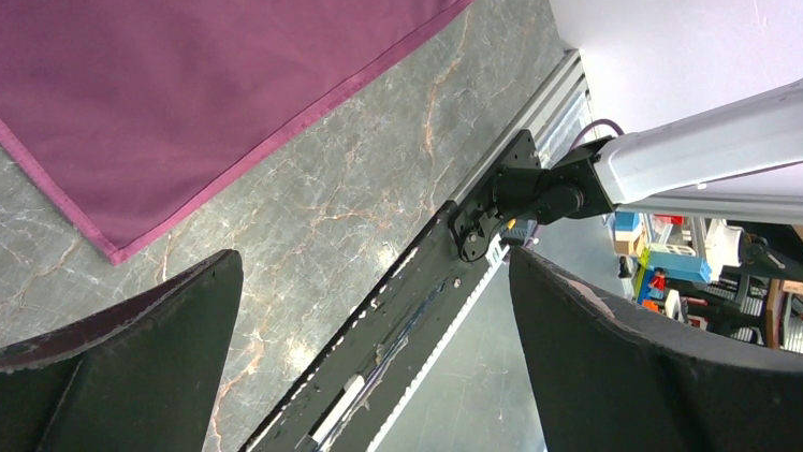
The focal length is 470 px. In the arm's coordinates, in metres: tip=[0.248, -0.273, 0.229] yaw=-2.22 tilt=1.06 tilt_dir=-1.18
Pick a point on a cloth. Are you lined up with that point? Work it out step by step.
Cloth: at (142, 55)
Going straight down, the gripper lands at: (158, 217)
Gap right in the image ~ -0.009 m
Gap up in the image ~ 0.106 m
Image right, in the arm's axes = (cos(yaw), sin(yaw)) = (cos(-2.22), sin(-2.22)) = (-0.605, -0.797)
Image up, in the arm's axes = (-sin(yaw), cos(yaw)) = (0.797, -0.605)
Move = gap right * image right + gap up * image up = -0.009 * (-0.605, -0.797) + 0.106 * (0.797, -0.605) = (0.090, -0.057) m
New position = tip + move = (0.248, -0.273) + (0.090, -0.057) = (0.338, -0.330) m
Distance to move = sqrt(0.090**2 + (-0.057)**2) = 0.107 m
Lined up (within 0.02 m)? 0.107 >= 0.02, so no
